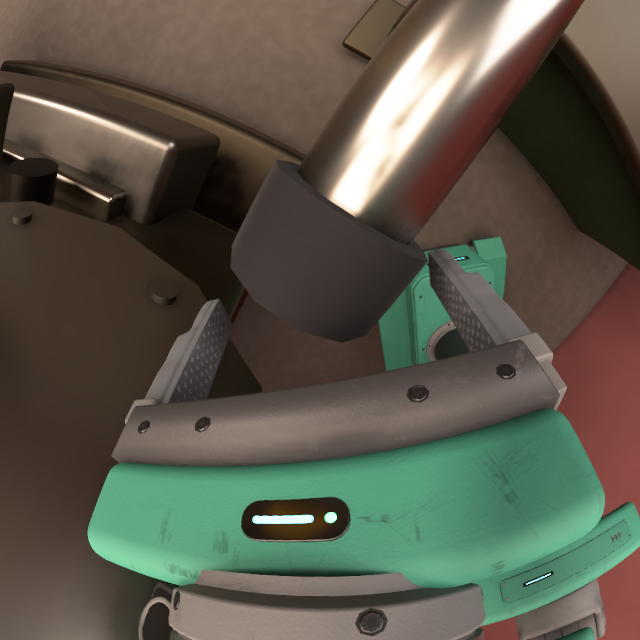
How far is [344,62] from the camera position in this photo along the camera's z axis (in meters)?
0.61

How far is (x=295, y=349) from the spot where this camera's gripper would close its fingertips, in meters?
1.06

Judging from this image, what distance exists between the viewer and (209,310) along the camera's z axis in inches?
5.72

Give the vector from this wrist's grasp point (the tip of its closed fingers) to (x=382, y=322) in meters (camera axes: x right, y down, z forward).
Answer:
(0.204, 0.023, 0.810)

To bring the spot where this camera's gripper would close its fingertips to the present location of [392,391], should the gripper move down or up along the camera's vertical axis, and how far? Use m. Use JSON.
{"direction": "down", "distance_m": 0.030}

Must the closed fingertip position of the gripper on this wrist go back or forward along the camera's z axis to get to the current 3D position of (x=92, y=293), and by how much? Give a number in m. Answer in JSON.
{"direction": "forward", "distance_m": 0.024}

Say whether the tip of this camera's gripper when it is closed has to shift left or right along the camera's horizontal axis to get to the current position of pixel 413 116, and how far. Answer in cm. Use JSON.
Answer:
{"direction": "right", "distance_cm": 2.5}

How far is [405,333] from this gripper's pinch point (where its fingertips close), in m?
0.89

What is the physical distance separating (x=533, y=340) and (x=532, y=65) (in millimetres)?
96

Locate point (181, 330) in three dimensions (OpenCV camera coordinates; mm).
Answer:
(-104, 8, 205)

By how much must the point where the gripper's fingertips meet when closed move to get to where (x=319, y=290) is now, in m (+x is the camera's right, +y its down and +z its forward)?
(-0.002, 0.006, -0.061)

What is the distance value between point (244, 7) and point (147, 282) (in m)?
0.91

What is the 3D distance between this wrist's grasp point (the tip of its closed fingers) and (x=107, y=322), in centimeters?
15.1

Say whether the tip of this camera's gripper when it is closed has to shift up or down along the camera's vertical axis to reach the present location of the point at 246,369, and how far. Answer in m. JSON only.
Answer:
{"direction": "down", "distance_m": 0.052}

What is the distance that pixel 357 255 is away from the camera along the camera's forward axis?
0.275 feet

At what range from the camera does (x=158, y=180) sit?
1.138ft

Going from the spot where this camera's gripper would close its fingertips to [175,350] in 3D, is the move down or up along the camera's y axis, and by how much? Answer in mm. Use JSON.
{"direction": "down", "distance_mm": 29}

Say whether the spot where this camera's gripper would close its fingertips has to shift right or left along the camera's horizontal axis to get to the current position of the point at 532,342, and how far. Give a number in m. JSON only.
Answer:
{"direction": "right", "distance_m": 0.061}

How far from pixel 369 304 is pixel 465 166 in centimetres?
6.0

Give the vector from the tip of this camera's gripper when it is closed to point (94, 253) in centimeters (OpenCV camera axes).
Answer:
(-19.9, -4.3, 5.0)
